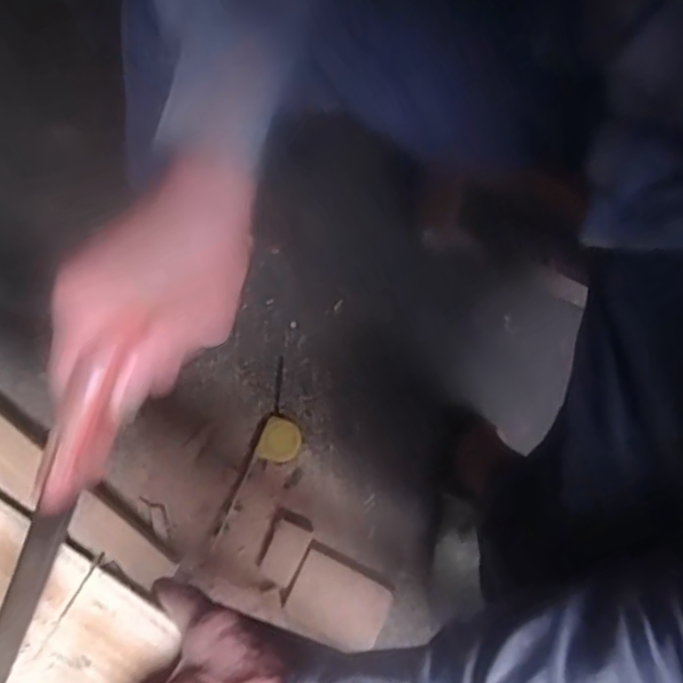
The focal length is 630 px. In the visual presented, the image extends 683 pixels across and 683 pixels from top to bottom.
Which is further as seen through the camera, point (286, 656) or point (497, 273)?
point (497, 273)

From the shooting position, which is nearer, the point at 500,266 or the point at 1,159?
the point at 500,266

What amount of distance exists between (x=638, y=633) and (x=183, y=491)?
2.250ft

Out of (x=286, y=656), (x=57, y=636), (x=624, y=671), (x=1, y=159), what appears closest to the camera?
(x=624, y=671)

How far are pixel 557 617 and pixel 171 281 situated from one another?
236 millimetres

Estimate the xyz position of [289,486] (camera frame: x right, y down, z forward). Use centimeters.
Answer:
(-7.0, 19.6, 84.7)

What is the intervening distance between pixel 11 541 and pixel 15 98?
104.0 centimetres

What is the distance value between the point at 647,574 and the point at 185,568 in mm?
655

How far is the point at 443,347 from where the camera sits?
0.896 m

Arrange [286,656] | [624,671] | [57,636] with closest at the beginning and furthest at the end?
1. [624,671]
2. [286,656]
3. [57,636]

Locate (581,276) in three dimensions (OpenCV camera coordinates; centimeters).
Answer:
(32.9, -8.9, 85.8)

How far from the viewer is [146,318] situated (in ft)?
0.965

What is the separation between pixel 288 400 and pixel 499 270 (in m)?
0.355

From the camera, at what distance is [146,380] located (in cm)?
30.1

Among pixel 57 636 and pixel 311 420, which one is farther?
pixel 311 420

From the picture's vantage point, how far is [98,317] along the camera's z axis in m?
0.284

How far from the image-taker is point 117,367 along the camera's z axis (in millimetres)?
292

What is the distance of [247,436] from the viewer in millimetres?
877

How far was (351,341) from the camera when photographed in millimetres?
902

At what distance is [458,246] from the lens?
91.0 centimetres

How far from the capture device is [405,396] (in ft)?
2.898

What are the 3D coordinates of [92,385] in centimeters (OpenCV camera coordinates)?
(-11.5, 2.0, 29.0)

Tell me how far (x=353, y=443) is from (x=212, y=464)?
19.8 centimetres
